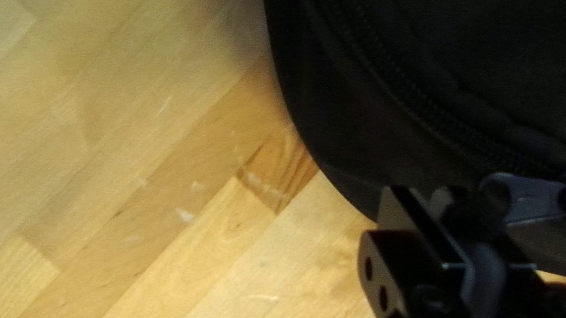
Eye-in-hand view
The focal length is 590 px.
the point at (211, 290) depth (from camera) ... 27 cm
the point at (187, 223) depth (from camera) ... 26 cm
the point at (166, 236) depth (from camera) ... 26 cm
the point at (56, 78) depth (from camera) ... 25 cm
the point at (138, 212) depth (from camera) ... 26 cm
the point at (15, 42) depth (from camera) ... 25 cm
